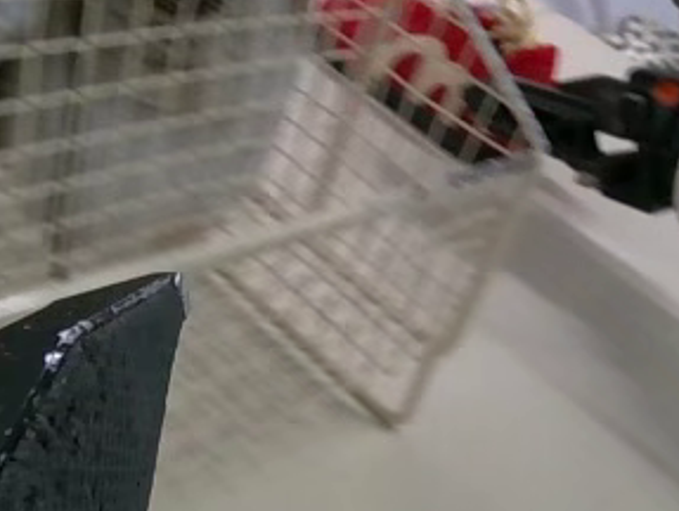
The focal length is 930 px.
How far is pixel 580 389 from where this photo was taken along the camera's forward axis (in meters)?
0.352

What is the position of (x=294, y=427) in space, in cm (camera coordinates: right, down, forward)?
(-1.4, 5.3, 29.8)

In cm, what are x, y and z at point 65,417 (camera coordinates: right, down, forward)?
(-2.1, 1.2, 7.3)

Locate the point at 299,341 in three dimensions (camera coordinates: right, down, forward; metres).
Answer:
(-0.013, 0.029, 0.329)

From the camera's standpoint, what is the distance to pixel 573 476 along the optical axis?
1.033 ft

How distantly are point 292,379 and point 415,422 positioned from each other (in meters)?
0.043

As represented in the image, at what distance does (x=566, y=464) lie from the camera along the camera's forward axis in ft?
1.043

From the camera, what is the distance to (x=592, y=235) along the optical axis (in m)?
0.453

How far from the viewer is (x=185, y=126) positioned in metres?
0.249

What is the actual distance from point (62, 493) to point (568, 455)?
0.897 feet

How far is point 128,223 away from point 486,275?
4.06 inches

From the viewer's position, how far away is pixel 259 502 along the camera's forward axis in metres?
0.270

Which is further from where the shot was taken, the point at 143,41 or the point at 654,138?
the point at 654,138

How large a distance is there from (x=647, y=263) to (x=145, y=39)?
0.303 m

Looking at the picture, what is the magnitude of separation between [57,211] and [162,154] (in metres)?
0.030

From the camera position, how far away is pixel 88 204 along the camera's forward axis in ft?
0.805

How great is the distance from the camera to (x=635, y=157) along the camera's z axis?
1.272 feet

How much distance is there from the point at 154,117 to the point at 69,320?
0.164 m

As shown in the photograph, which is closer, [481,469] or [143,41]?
[143,41]

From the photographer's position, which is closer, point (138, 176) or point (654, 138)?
point (138, 176)

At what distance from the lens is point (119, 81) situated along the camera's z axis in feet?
0.739
